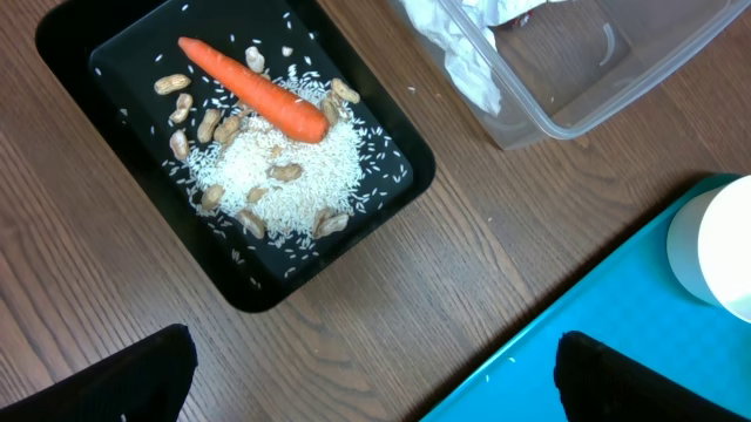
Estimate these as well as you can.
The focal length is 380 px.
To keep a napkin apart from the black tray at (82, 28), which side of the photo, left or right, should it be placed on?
right

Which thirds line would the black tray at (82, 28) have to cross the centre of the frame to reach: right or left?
right

